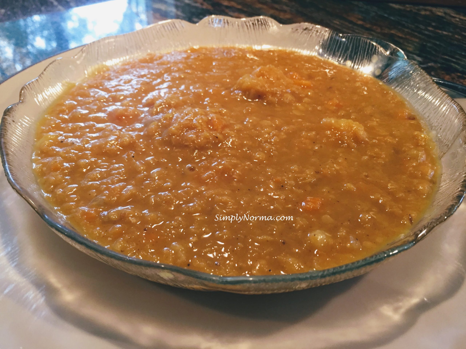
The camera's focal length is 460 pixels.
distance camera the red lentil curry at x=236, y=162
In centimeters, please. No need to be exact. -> about 16 centimeters
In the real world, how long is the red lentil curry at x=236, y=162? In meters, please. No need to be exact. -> about 0.14 meters
